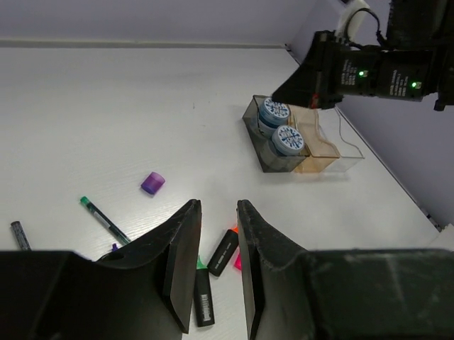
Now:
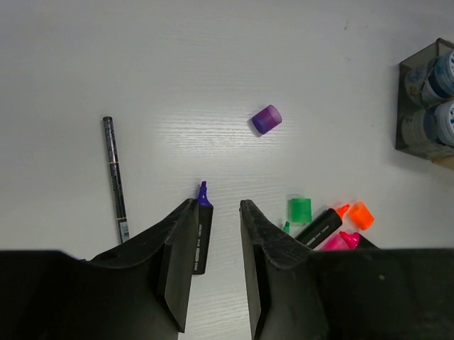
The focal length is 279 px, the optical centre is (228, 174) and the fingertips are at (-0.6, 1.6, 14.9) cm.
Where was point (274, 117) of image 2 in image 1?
[158, 180]
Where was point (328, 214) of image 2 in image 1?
[227, 234]
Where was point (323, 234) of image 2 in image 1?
[228, 251]
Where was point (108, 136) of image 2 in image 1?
[19, 236]
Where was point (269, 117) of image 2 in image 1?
[155, 181]
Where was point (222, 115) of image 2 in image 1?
[114, 191]
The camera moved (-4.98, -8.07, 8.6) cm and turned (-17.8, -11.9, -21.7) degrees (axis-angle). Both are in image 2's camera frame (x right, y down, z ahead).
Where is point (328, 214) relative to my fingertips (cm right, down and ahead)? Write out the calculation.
In image 1: (227, 234)
Lens distortion: small
Without the rotation = (227, 234) rotated by (17.8, 11.9, 21.7) degrees = (278, 155)
Disparity in y = 155 − 214 = -59 px
Pixels from centre = 155 − 174 = -19 px
Depth = (focal length × move down − pixels from centre × move ahead) ÷ disparity = (279 × (-8.07) − (-19) × 8.6) ÷ (-59) = (-2251.53 − (-163.4)) ÷ (-59) = -2088.13 ÷ (-59) = 35.4 cm
Right of the camera = (x − centre x) × depth ÷ focal length = (328 − 228) × 35.4 ÷ 279 = 12.7 cm
Down from the camera = (y − centre y) × depth ÷ focal length = (214 − 174) × 35.4 ÷ 279 = 5.1 cm
Offset = (right, down, depth) − fingertips = (12.7, 5.1, 35.4) − (-0.6, 1.6, 14.9) = (13.3, 3.5, 20.5) cm
Between the fingers? no
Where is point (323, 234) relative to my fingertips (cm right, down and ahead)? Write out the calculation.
In image 1: (228, 251)
Lens distortion: small
Without the rotation = (228, 251) rotated by (17.8, 11.9, 21.7) degrees = (273, 170)
Disparity in y = 170 − 234 = -64 px
Pixels from centre = 170 − 174 = -4 px
Depth = (focal length × move down − pixels from centre × move ahead) ÷ disparity = (279 × (-8.07) − (-4) × 8.6) ÷ (-64) = (-2251.53 − (-34.4)) ÷ (-64) = -2217.13 ÷ (-64) = 34.6 cm
Right of the camera = (x − centre x) × depth ÷ focal length = (323 − 228) × 34.6 ÷ 279 = 11.8 cm
Down from the camera = (y − centre y) × depth ÷ focal length = (234 − 174) × 34.6 ÷ 279 = 7.4 cm
Offset = (right, down, depth) − fingertips = (11.8, 7.4, 34.6) − (-0.6, 1.6, 14.9) = (12.4, 5.8, 19.7) cm
Between the fingers? no
